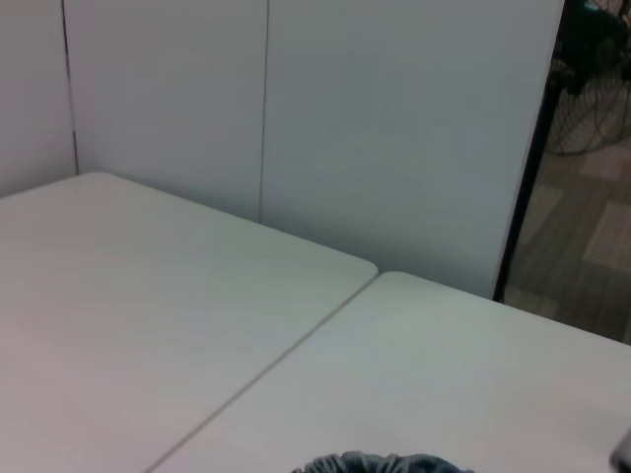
the carpeted floor at pixel (592, 228) distance from viewpoint: 2.647 meters.
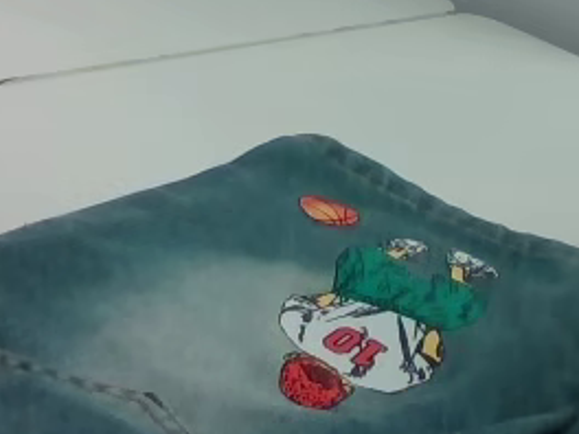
the spot at (514, 299) distance from viewpoint: 0.542 meters.
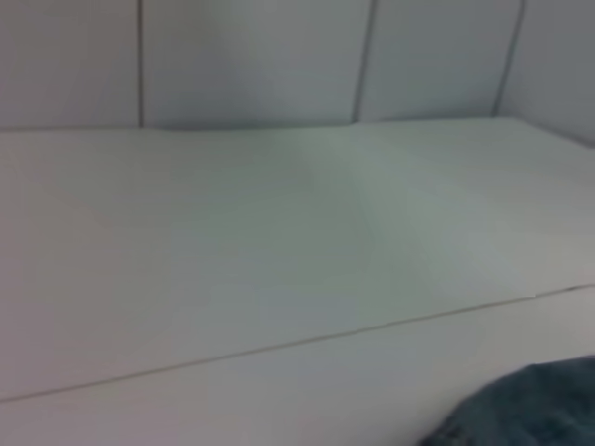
the pale panelled wall at pixel (252, 56) distance from viewpoint: 0.928 meters.
